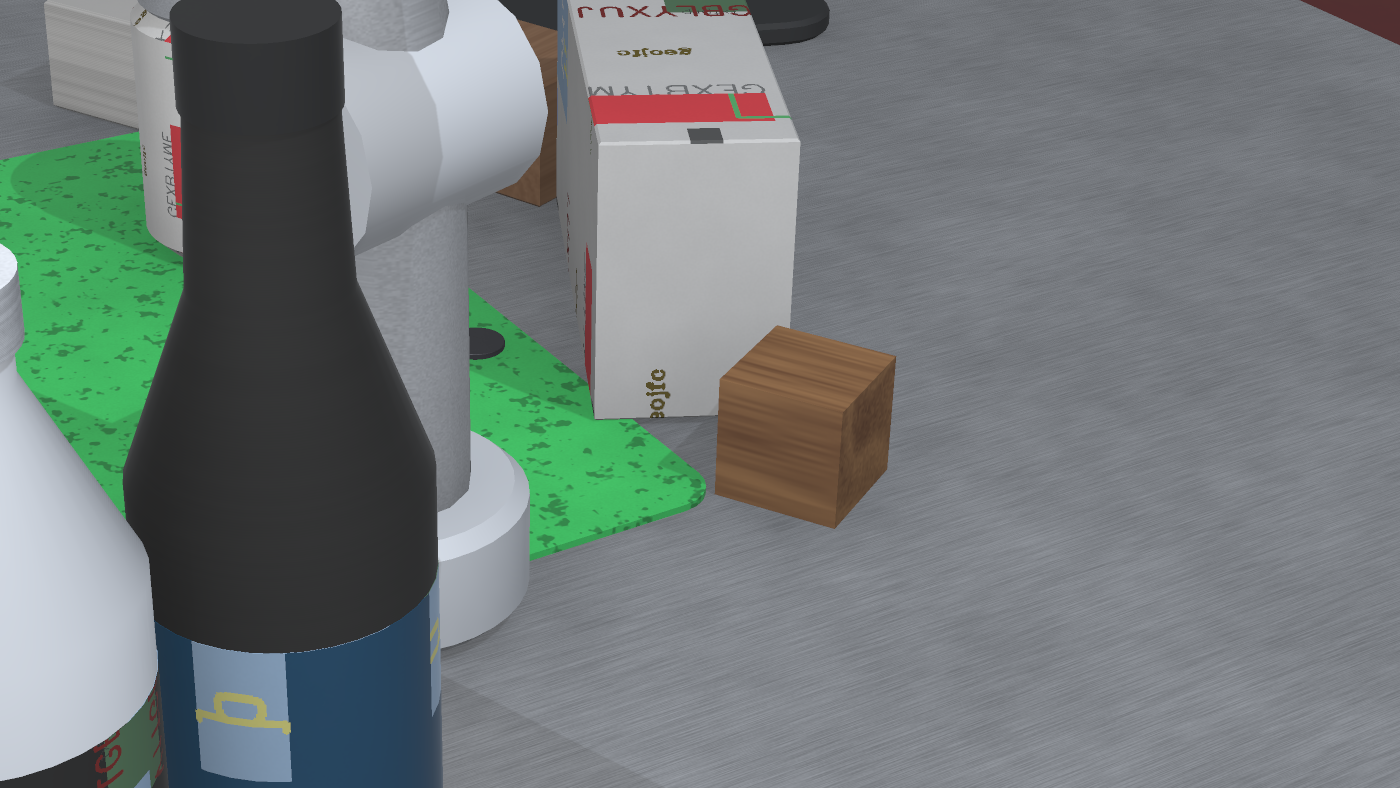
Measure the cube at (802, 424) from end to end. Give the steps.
Physical span ≈ 5.4 cm
Edges: (780, 512), (825, 338)
Span in pixels = √((825 - 780)² + (512 - 338)²) = 180 px
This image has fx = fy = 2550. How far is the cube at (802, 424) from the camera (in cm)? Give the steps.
Depth = focal length · physical span / span in pixels = 2550 · 5.4 / 180 = 76.5 cm
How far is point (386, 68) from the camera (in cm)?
60.4
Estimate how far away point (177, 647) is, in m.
0.485
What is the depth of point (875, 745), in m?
0.651
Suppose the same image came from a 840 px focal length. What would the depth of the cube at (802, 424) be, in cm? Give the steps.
Depth = focal length · physical span / span in pixels = 840 · 5.4 / 180 = 25.2 cm
